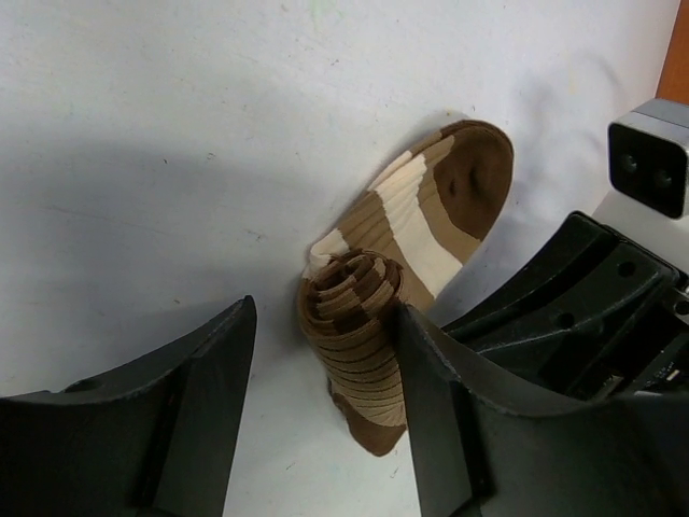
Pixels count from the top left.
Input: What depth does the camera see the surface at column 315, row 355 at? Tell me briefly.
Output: The surface at column 315, row 355 sits about 16.7 cm away.
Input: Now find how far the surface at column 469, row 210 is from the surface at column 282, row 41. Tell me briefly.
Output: That's roughly 12.4 cm.
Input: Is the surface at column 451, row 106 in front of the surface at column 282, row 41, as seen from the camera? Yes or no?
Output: no
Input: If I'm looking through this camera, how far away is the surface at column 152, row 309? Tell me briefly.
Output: The camera is 13.2 cm from the surface at column 152, row 309.
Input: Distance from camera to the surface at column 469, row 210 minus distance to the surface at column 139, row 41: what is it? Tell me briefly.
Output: by 10.3 cm
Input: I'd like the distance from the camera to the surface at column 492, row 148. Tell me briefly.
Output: Maybe 20.7 cm.
